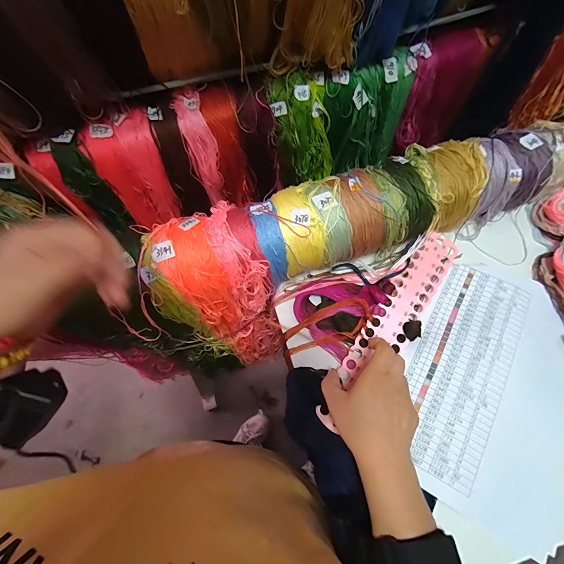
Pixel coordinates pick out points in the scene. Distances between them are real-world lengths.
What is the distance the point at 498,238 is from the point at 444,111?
0.22 metres

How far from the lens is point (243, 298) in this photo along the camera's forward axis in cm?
40.4

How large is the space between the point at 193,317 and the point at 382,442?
0.847 ft

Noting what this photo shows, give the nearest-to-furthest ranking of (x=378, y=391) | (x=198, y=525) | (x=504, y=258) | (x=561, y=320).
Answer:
(x=198, y=525), (x=378, y=391), (x=561, y=320), (x=504, y=258)

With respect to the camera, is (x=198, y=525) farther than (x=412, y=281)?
No

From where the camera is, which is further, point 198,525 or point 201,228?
point 201,228

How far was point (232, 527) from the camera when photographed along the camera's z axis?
21.8cm

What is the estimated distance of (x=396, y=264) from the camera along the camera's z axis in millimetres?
413

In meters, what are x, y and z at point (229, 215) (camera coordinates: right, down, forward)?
(-0.062, -0.078, 0.363)

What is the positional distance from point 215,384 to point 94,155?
3.506 ft

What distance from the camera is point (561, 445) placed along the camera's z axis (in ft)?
1.23

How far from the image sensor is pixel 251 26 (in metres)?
0.33

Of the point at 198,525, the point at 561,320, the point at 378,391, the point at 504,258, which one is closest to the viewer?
the point at 198,525

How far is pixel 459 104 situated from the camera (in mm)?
482

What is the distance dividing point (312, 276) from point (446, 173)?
0.21m

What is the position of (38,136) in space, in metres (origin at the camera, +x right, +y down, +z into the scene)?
(-0.289, -0.172, 0.363)

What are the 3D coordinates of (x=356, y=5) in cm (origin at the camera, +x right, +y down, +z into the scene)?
(8.1, -30.2, 33.4)

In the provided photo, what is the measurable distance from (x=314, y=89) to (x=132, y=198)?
29.2cm

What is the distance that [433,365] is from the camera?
14.82 inches

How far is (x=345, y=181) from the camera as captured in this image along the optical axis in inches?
14.78

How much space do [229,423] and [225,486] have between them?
1064 mm

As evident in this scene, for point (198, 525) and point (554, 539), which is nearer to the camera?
point (198, 525)

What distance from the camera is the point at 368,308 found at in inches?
15.69
